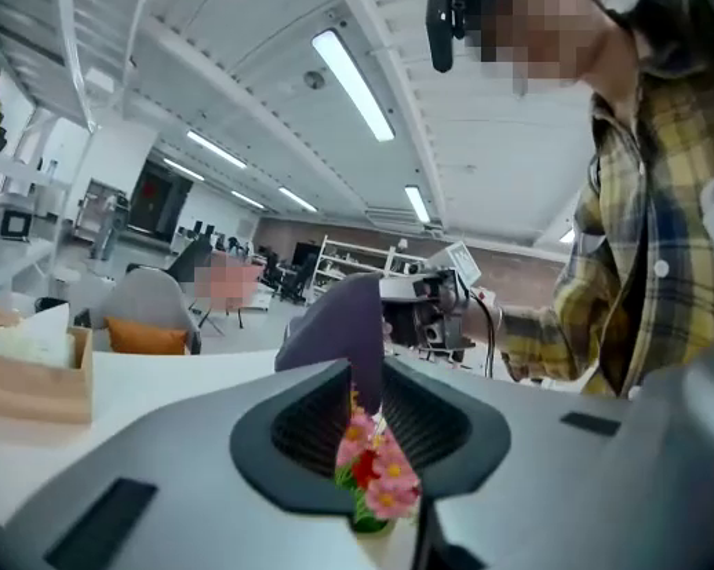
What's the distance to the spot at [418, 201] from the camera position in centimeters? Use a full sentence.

The range from the camera to the spot at [418, 201] is 300 cm.

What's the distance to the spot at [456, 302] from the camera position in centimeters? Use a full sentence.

The range from the camera to the spot at [456, 302] is 27 cm.

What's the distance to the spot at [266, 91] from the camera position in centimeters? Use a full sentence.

The range from the camera to the spot at [266, 91] is 179 cm.

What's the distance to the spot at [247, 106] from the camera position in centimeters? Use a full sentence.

The range from the camera to the spot at [247, 106] is 189 cm.

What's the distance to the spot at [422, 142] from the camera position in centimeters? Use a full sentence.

The range from the camera to the spot at [422, 142] is 189 cm.

